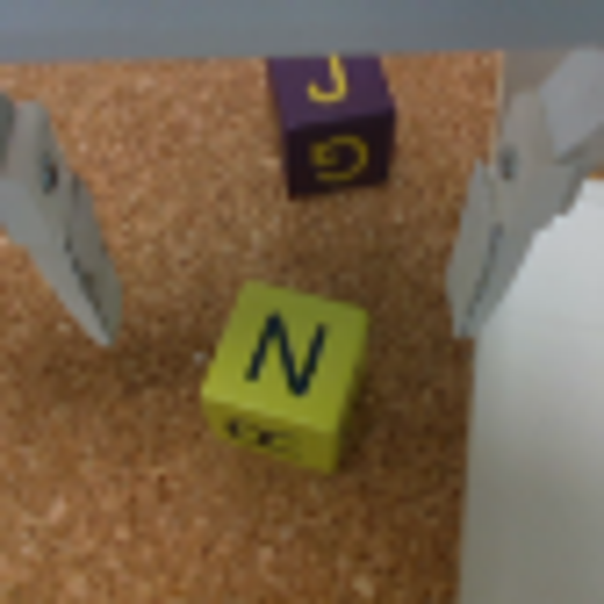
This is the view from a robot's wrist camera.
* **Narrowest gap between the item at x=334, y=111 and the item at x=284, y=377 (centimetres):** 5.3
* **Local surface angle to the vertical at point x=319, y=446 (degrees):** 0
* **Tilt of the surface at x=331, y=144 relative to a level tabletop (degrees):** 89
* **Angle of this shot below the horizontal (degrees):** 60
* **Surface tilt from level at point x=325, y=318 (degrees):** 2
